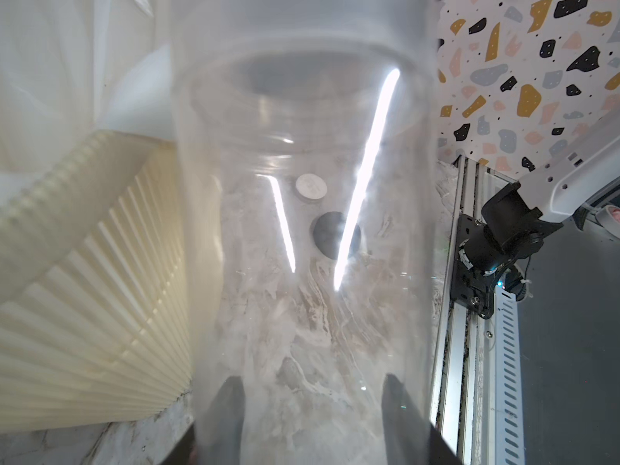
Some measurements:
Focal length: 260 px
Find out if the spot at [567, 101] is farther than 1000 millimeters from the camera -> No
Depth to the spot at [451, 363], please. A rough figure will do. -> 369 millimeters
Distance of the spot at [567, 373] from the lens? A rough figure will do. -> 390 millimeters
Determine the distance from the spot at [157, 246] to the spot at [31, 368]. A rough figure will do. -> 54 millimeters
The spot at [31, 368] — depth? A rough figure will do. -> 86 millimeters
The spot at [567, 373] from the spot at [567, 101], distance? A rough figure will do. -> 478 millimeters
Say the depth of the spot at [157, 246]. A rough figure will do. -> 120 millimeters
